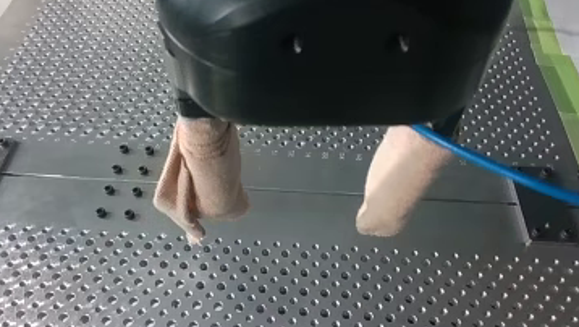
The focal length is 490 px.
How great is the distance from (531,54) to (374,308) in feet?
1.575

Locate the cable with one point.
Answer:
(513, 174)

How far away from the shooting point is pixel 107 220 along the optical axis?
52.5 centimetres

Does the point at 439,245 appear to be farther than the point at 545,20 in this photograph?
No

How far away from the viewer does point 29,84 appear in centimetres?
66.0

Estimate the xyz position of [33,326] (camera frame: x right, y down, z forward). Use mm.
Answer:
(-237, 150, 448)

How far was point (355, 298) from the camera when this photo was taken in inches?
18.72

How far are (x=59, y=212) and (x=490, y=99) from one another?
55.5 cm

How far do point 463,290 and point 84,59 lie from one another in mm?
577

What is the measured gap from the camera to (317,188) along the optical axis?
0.562m

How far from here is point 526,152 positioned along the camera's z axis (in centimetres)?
60.6

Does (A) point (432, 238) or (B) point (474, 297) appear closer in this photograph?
(B) point (474, 297)

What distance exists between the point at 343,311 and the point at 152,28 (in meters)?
0.515

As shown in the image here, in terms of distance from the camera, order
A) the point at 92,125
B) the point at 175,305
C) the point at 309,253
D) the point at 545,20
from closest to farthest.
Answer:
the point at 175,305, the point at 309,253, the point at 92,125, the point at 545,20

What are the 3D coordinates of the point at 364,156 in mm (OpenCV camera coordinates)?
(91, -9, 595)

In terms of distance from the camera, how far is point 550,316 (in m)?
0.471

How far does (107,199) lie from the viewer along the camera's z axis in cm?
54.2

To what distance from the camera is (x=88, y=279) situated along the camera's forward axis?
0.481m
